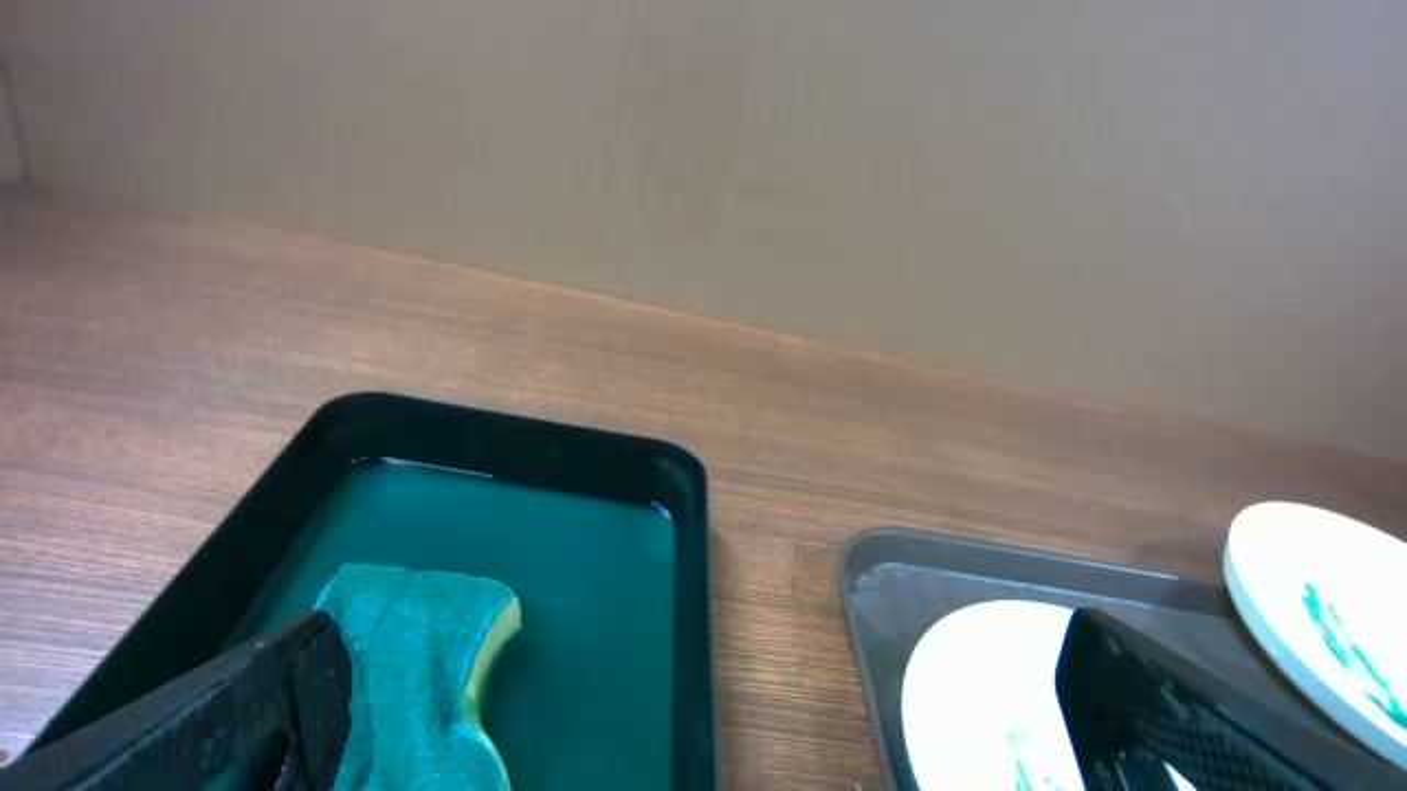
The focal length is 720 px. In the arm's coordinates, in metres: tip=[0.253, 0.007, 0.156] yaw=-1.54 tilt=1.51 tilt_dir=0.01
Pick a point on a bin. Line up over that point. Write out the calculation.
Bin: at (528, 449)
Where the gripper would land: below the image
Gap right in the image ≈ -0.058 m
Gap up in the image ≈ 0.231 m
Image right, in the arm's axes = (cos(yaw), sin(yaw)) = (cos(-1.54), sin(-1.54)) = (0.031, -1.000)
Image up, in the arm's axes = (-sin(yaw), cos(yaw)) = (1.000, 0.031)
Move = gap right · image right + gap up · image up = -0.058 · (0.031, -1.000) + 0.231 · (1.000, 0.031) = (0.229, 0.065) m
Target = tip + move = (0.253, 0.007) + (0.229, 0.065) = (0.482, 0.072) m
Distance to move = √(0.229² + 0.065²) = 0.238 m
Lined up already (within 0.02 m)? 0.238 ≥ 0.02, so no
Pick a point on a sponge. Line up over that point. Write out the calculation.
Sponge: at (418, 658)
Where the gripper would land: below the image
Gap right in the image ≈ -0.067 m
Gap up in the image ≈ 0.097 m
Image right, in the arm's axes = (cos(yaw), sin(yaw)) = (cos(-1.54), sin(-1.54)) = (0.031, -1.000)
Image up, in the arm's axes = (-sin(yaw), cos(yaw)) = (1.000, 0.031)
Move = gap right · image right + gap up · image up = -0.067 · (0.031, -1.000) + 0.097 · (1.000, 0.031) = (0.095, 0.070) m
Target = tip + move = (0.253, 0.007) + (0.095, 0.070) = (0.348, 0.077) m
Distance to move = √(0.095² + 0.070²) = 0.118 m
Lined up already (within 0.02 m)? 0.118 ≥ 0.02, so no
